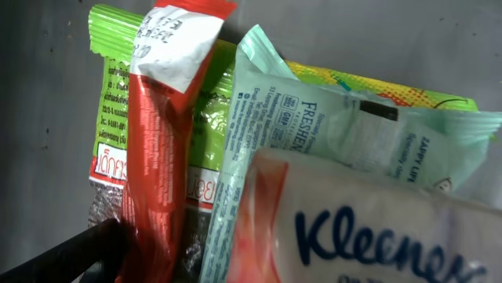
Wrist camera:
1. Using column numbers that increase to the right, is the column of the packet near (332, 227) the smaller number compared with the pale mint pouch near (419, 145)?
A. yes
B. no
A. yes
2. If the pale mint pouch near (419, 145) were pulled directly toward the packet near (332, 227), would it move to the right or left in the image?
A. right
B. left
B. left
